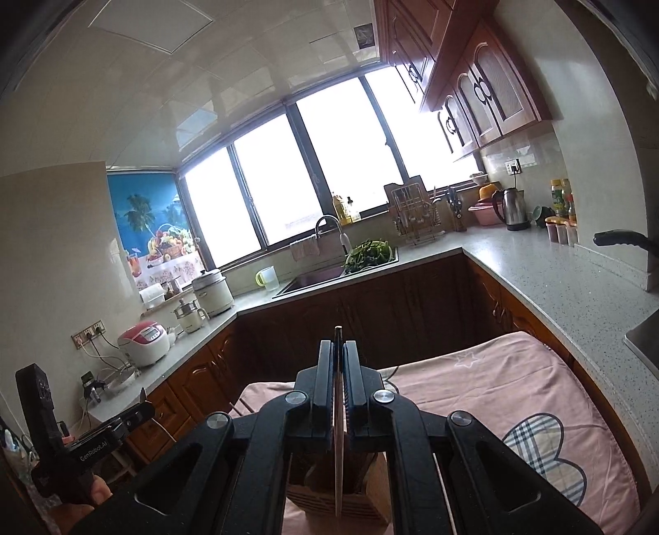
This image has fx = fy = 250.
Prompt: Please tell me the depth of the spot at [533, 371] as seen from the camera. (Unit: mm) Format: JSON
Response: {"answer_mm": 363}

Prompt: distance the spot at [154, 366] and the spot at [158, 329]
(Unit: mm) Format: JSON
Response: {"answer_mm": 221}

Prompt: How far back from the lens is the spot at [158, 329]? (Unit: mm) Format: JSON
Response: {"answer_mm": 1168}

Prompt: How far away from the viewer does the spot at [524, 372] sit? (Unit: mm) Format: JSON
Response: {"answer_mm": 378}

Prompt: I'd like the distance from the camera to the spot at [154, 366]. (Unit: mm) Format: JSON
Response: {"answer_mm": 1054}

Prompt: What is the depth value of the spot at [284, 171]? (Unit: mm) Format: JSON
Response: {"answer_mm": 2028}

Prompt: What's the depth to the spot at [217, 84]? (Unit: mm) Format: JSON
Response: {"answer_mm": 1167}

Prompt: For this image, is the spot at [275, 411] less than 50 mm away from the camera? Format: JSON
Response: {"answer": false}

